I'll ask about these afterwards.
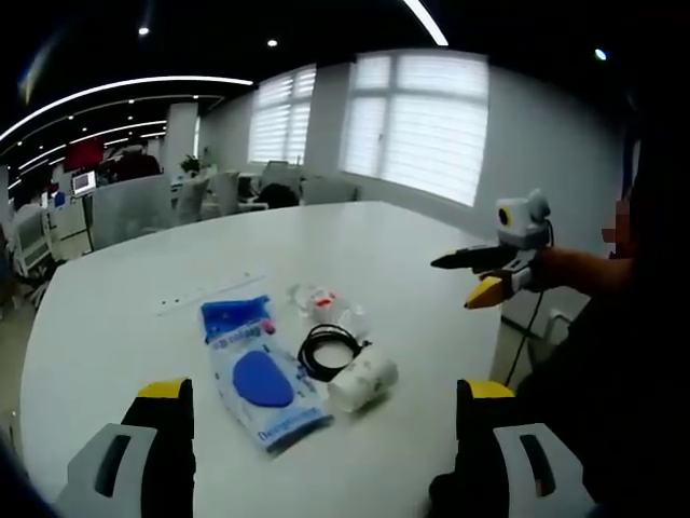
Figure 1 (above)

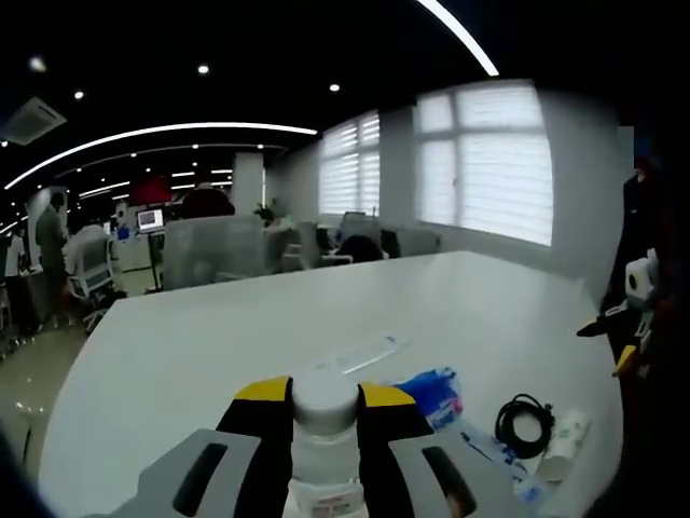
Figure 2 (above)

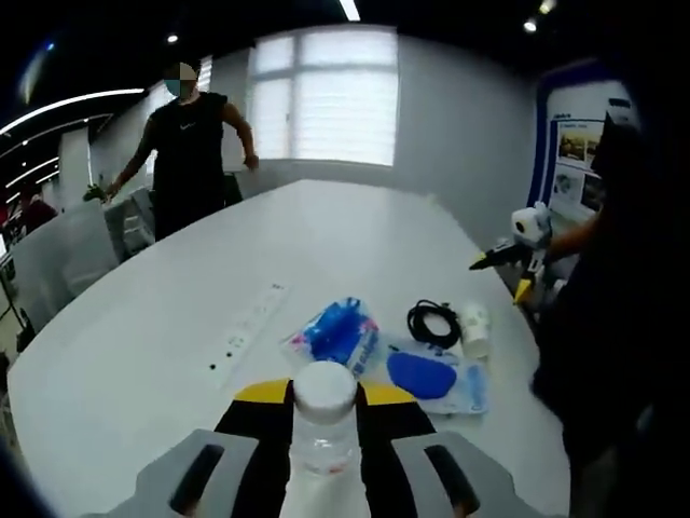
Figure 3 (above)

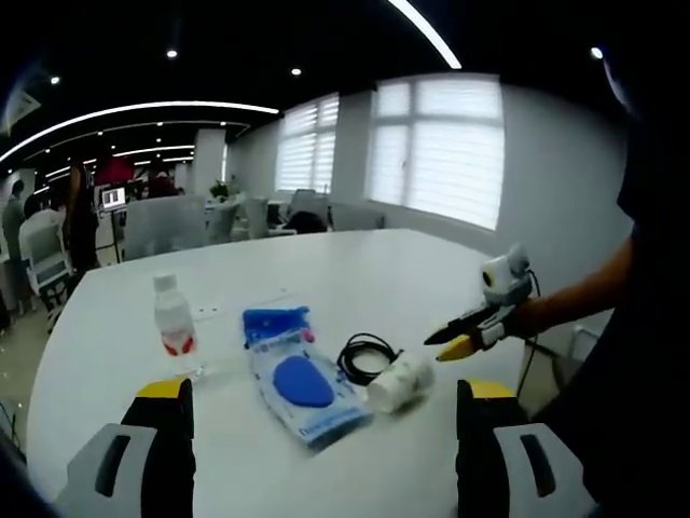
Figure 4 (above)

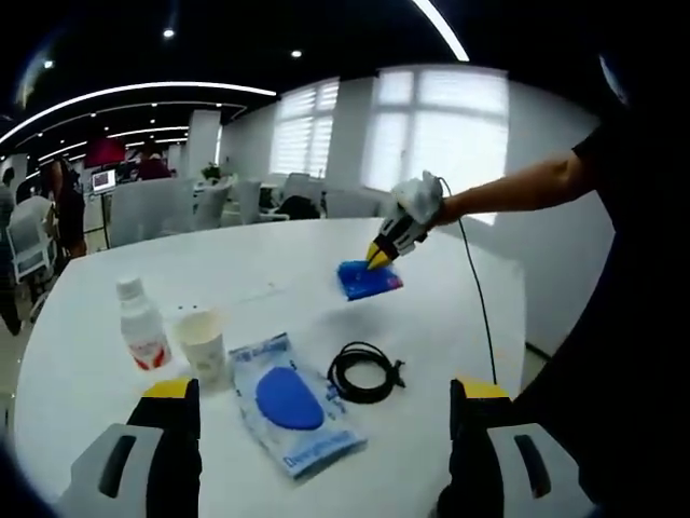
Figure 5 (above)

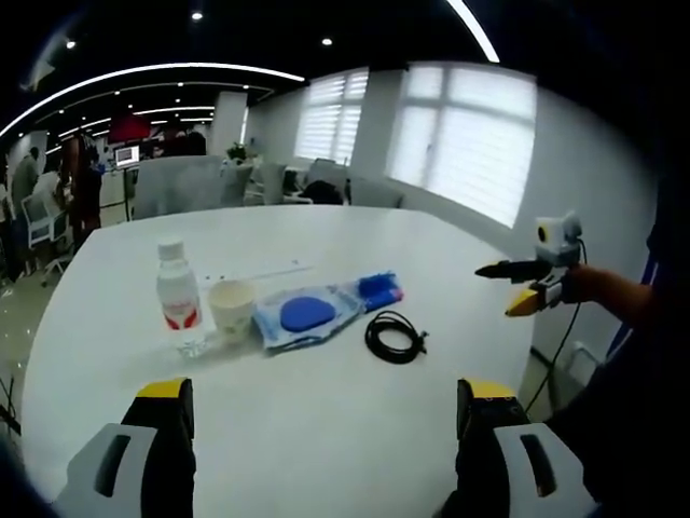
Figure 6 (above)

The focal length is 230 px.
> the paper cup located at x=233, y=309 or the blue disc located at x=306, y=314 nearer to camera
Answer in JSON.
{"estimate": "paper cup"}
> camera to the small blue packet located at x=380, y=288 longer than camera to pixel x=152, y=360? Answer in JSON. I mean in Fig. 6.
{"estimate": true}
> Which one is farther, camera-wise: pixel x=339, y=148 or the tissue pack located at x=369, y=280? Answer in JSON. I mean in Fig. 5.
{"estimate": "pixel x=339, y=148"}
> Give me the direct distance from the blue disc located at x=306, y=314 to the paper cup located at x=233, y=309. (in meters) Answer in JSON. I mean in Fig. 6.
{"estimate_m": 0.15}
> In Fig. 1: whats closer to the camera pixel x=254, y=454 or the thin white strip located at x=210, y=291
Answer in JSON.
{"estimate": "pixel x=254, y=454"}
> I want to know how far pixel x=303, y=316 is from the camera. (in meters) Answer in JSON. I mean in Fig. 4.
{"estimate_m": 0.45}
